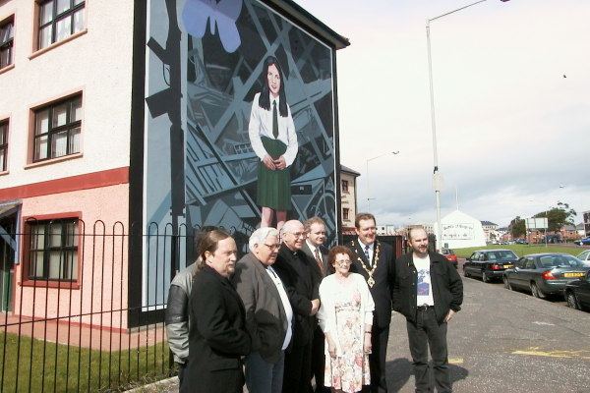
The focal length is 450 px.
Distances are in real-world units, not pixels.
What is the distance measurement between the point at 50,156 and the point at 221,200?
15.2 feet

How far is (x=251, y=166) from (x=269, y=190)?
1066 millimetres

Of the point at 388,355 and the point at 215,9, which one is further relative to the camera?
the point at 215,9

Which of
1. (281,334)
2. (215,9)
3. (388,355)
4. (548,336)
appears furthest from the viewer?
(215,9)

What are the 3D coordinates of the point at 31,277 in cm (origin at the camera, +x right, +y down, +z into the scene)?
(-659, 203, 1134)

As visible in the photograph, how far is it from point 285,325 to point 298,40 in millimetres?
13652

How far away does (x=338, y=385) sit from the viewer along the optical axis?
4.36 meters

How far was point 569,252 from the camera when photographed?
45.1m

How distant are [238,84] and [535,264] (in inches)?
469

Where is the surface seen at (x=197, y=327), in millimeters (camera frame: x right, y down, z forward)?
(-645, 865, 2984)

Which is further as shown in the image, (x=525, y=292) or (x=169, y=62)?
(x=525, y=292)

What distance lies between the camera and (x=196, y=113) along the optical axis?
37.0 feet

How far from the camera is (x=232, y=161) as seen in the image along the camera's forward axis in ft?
40.5

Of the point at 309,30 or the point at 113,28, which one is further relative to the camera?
the point at 309,30

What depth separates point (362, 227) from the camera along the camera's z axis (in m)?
5.07

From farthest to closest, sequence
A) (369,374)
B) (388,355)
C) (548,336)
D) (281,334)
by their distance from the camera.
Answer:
1. (548,336)
2. (388,355)
3. (369,374)
4. (281,334)

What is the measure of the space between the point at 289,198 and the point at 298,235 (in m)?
10.0

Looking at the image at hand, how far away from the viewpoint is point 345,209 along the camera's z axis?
45.8m

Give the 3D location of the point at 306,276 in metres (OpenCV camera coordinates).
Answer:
(0.11, 0.80, 4.51)

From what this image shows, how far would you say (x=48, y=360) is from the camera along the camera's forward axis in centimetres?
687

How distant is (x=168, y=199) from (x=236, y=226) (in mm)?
2430

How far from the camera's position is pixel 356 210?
4847cm

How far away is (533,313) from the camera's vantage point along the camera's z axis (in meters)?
11.8
